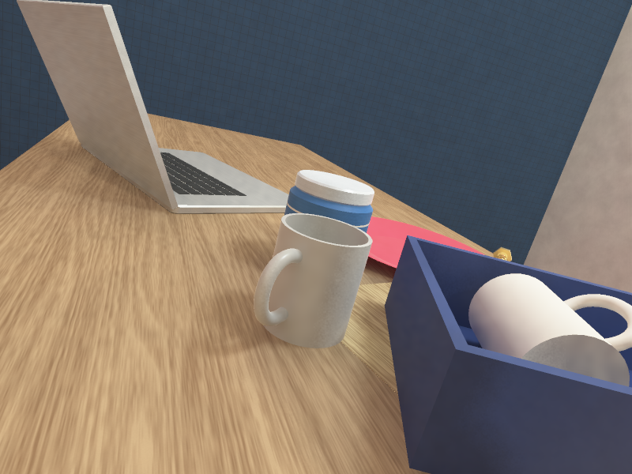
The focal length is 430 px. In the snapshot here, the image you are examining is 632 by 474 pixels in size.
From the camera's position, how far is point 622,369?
0.266 metres

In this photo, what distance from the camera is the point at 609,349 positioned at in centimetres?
26.3

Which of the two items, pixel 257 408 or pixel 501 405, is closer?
pixel 501 405

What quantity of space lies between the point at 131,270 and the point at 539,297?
0.327m

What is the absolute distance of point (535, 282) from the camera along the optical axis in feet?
1.135

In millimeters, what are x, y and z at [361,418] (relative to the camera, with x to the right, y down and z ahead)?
(27, 109, 256)

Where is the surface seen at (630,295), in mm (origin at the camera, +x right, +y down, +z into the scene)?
(286, 53, 386)

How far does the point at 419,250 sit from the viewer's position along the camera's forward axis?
1.167 ft

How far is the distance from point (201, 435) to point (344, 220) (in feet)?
0.778

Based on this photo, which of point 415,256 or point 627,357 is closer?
point 415,256

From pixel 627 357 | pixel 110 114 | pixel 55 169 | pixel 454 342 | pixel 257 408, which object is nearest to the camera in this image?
pixel 454 342

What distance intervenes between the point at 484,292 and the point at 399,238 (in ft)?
0.998

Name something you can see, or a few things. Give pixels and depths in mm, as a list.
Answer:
- mug (311, 280): 298 mm
- laptop (122, 119): 504 mm

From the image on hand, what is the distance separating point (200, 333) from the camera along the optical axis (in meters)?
0.299

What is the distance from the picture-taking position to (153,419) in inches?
8.57

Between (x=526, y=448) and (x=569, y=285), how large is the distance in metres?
0.220

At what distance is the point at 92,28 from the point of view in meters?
0.439

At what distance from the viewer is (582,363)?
26.8 cm
